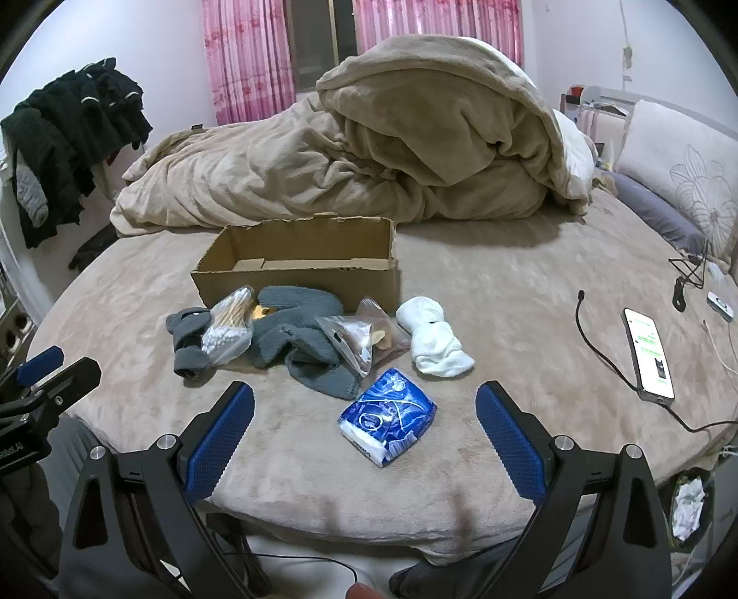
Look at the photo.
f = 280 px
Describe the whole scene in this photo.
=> A bed with a tan cover holds an open cardboard box, with a blue packet, a bag of cotton swabs and some rolled fabric items in front of it. A thick duvet is heaped at the back near pink curtains, and a lit phone lies on the right. Black gripper jaws with blue pads reach in from the bottom of the view.
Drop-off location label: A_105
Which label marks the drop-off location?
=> A_105
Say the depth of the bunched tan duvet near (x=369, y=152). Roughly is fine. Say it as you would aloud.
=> forty-four centimetres
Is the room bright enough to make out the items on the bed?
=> Yes, the room is lit well enough to see the items on the bed clearly.
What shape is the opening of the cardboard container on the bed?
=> The opening is roughly rectangular.
